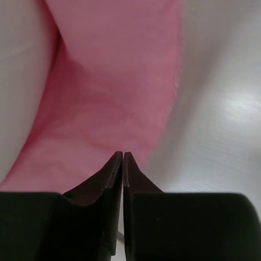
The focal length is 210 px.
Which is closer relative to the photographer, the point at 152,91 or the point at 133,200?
the point at 133,200

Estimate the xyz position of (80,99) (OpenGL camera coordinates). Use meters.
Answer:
(-0.081, 0.050, -0.344)

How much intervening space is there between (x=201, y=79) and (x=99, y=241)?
0.28m

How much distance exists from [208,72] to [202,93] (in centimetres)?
3.0

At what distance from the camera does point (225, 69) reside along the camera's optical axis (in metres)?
0.28

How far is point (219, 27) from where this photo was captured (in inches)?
11.08

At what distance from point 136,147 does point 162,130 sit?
0.163 feet

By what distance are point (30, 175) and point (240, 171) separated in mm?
314

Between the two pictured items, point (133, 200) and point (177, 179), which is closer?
point (133, 200)

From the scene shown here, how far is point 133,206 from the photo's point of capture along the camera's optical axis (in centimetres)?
3.2

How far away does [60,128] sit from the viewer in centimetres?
35.0

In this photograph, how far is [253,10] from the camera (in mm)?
253

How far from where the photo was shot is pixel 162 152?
35.0cm

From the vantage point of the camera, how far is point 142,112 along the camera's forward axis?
322 mm

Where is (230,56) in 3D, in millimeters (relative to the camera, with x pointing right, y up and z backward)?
(130, 96, -274)

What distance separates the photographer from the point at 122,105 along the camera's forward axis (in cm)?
32.9

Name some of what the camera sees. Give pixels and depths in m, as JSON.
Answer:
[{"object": "pillowcase", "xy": [110, 98], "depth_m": 0.330}]
